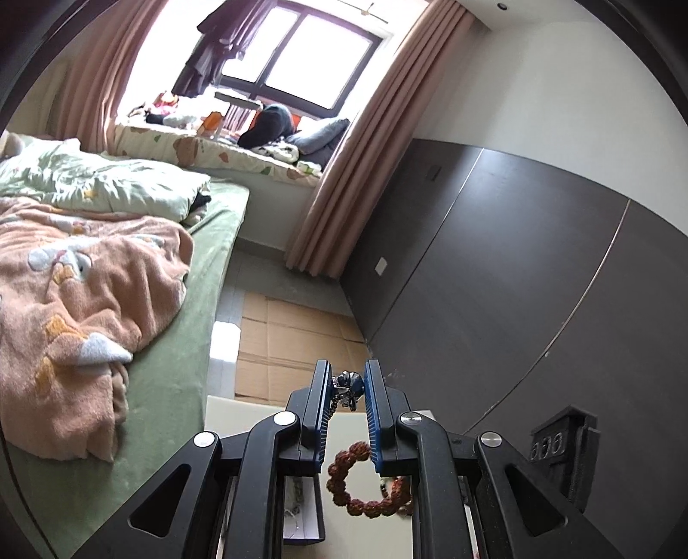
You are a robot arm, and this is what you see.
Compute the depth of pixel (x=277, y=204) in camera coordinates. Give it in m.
It's roughly 1.578 metres from the lens.
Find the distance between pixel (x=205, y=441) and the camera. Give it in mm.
About 61 millimetres from the camera.
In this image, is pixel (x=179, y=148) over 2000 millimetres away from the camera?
Nope.
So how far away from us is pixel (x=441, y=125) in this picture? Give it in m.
That's 1.258 metres.
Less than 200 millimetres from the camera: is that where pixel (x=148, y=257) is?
Nope.
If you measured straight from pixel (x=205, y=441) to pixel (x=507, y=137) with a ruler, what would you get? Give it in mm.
It's about 1299 millimetres.
